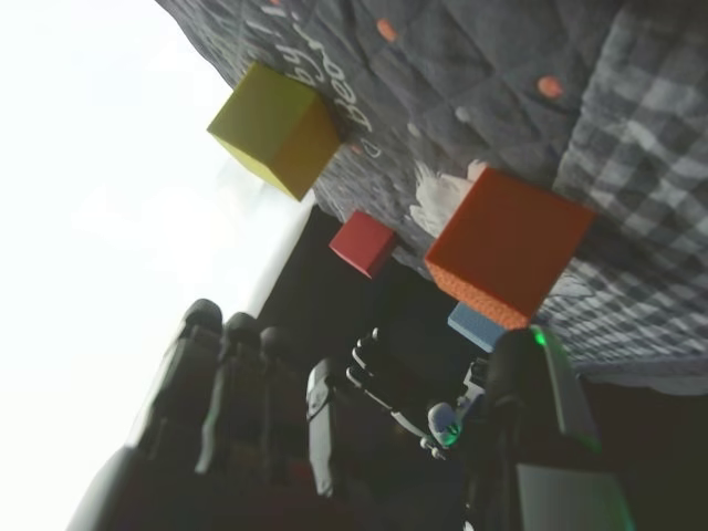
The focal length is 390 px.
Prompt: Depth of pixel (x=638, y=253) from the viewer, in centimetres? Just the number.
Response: 15.2

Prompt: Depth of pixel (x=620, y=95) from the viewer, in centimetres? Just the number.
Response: 9.7

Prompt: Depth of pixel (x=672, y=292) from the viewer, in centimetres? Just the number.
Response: 16.2

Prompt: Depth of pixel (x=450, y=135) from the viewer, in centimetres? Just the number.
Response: 16.4

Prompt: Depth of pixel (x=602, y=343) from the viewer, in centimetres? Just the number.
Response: 29.0

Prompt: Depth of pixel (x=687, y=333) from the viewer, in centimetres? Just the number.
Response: 18.6

